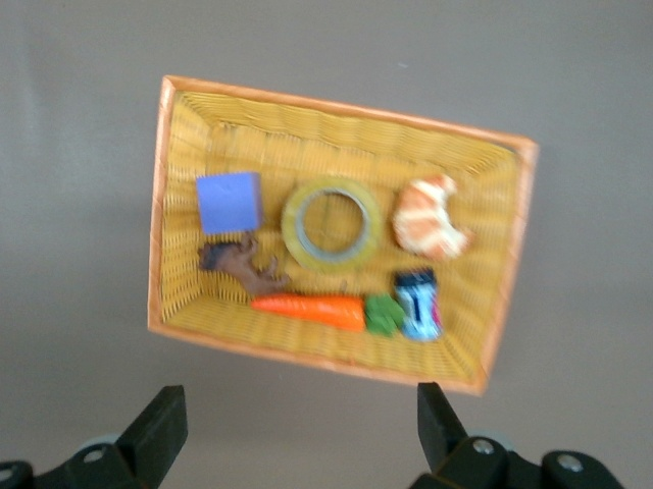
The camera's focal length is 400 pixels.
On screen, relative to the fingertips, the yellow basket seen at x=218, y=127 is higher.
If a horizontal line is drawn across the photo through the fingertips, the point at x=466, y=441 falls below it.
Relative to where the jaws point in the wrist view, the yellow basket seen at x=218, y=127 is 161 millimeters up.
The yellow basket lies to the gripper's left.
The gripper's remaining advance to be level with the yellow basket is 308 millimeters.
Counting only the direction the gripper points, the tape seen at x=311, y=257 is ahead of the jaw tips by 291 millimeters.
